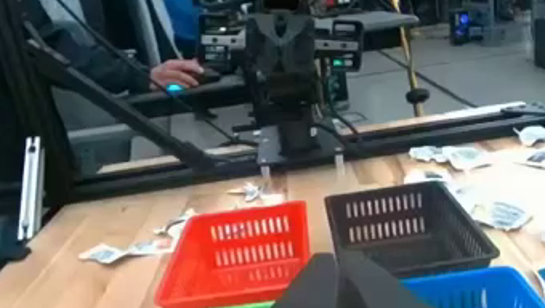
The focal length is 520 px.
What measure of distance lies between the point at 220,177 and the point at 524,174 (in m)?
0.415

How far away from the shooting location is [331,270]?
0.092 meters

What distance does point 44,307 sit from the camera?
1.644ft

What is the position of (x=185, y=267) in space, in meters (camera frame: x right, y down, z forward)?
(-0.073, 0.095, 0.435)

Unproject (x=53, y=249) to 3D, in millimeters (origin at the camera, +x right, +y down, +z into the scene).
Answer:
(-265, 117, 635)

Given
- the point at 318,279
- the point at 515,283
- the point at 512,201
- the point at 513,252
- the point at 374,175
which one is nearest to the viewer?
the point at 318,279

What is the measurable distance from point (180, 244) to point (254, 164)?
0.330 meters

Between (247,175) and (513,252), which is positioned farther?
(247,175)

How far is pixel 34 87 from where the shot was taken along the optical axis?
0.714 meters

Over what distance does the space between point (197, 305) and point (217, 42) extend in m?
0.323

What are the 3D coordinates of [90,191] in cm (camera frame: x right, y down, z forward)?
(-26.7, 5.6, 77.4)

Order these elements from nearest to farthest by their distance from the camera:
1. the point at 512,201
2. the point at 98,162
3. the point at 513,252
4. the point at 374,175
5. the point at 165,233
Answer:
the point at 513,252 → the point at 512,201 → the point at 165,233 → the point at 374,175 → the point at 98,162

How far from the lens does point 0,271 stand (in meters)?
0.596

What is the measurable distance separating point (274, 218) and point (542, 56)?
3.643m

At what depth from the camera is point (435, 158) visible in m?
0.706

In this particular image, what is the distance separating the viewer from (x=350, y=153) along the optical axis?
2.551 feet

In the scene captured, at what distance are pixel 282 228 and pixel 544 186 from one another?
30.7cm

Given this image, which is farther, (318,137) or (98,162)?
(98,162)

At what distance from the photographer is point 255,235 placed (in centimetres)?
49.4

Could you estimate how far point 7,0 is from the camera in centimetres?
68.6

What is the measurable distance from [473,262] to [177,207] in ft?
1.411

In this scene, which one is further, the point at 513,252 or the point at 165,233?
the point at 165,233

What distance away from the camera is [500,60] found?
3.753 m
